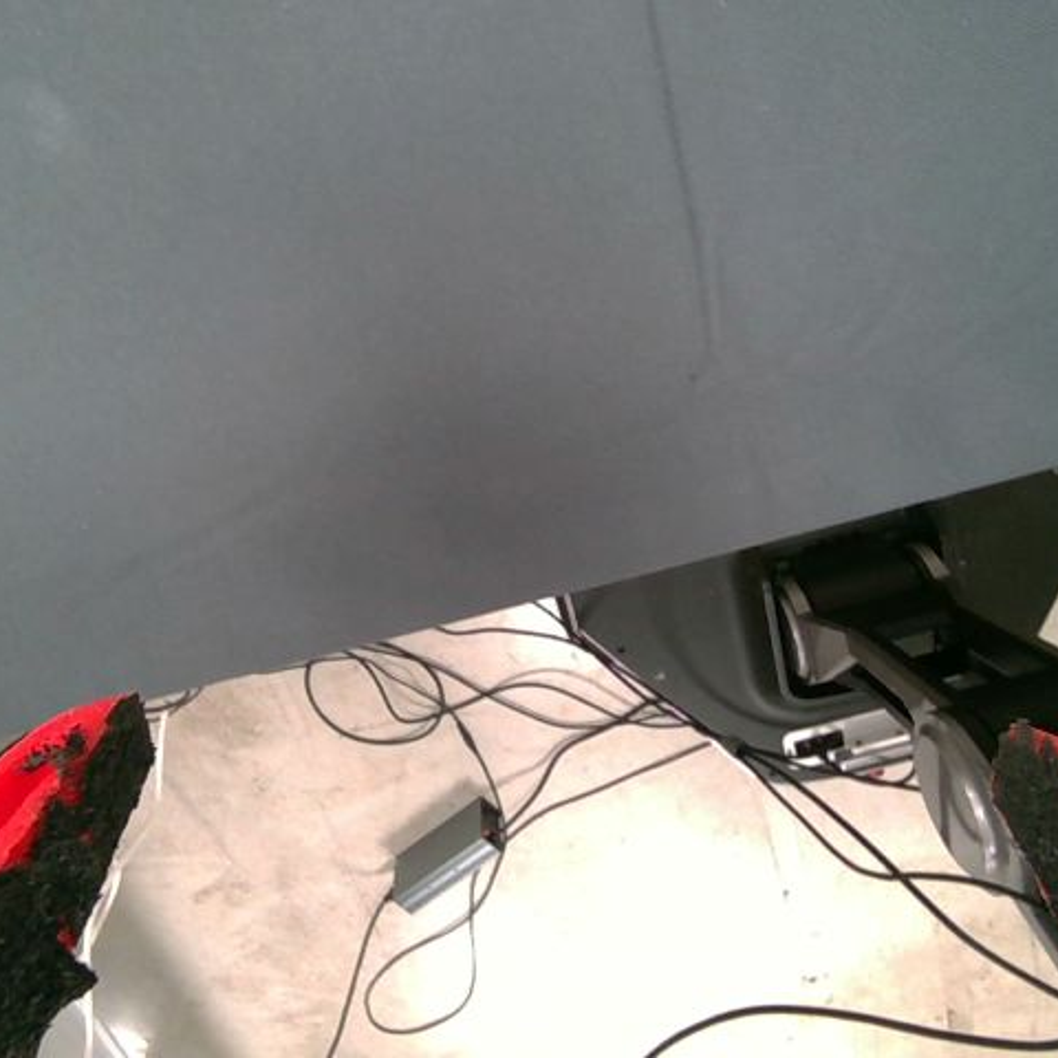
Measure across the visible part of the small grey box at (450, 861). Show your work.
True span ≈ 11.0 cm
Edges: (429, 831), (462, 878)
Span in the image = sqrt((462 - 429)^2 + (878 - 831)^2) = 57 px
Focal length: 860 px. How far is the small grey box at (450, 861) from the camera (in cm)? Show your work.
Depth = focal length * true span / span in the image = 860 * 11.0 / 57 = 166.0 cm
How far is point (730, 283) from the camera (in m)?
0.275
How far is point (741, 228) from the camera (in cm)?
26.8
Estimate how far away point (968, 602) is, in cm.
101.5
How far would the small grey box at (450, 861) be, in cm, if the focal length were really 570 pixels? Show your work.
Depth = focal length * true span / span in the image = 570 * 11.0 / 57 = 110.0 cm
